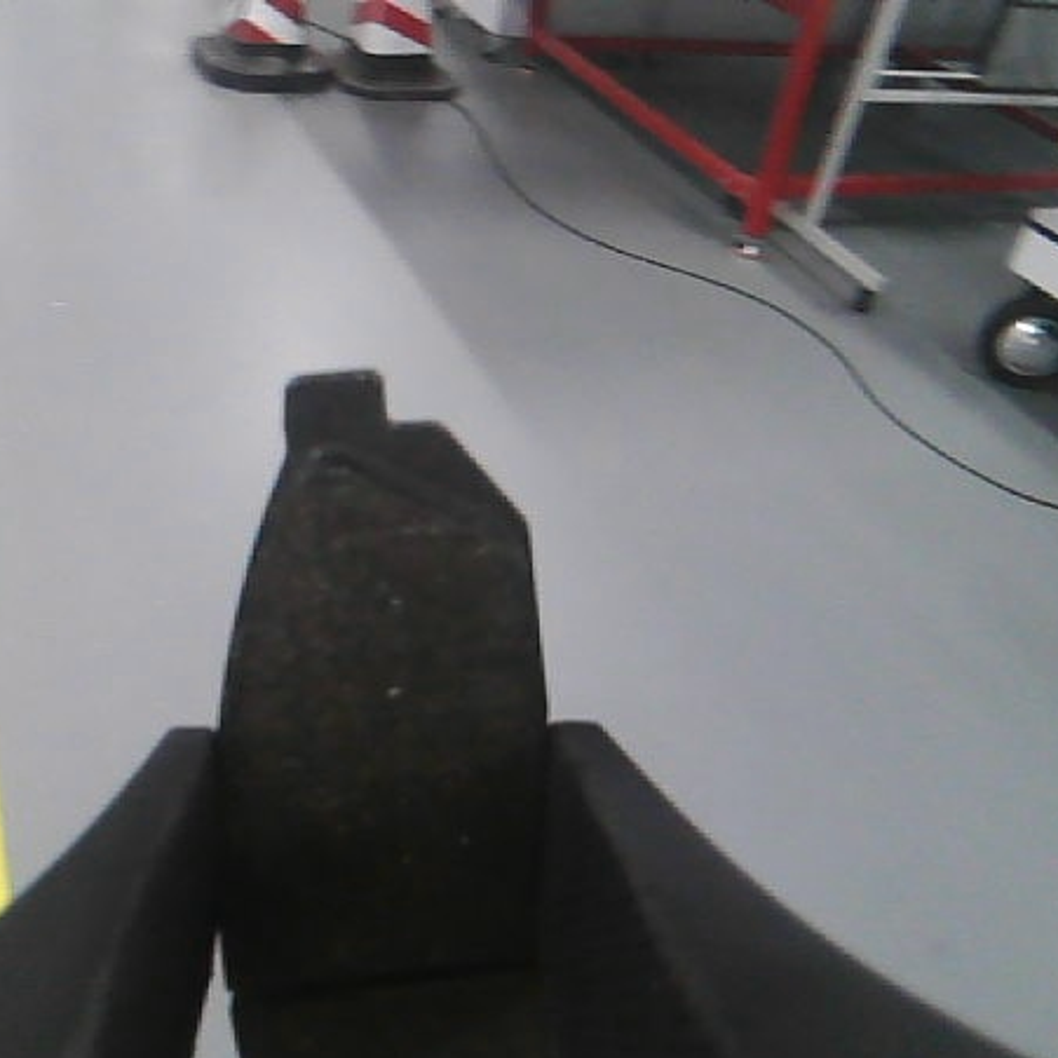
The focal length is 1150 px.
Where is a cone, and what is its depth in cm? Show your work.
Pixel: (259, 57)
Edges: (193, 45), (306, 45)
Apparent span = 306 - 193 = 113 px
Physical span ≈ 33.4 cm
Depth = focal length × physical span / apparent span = 1150 × 33.4 / 113 = 339.9 cm
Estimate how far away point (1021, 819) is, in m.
1.506
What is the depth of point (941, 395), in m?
2.416
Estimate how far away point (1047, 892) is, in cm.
141.5
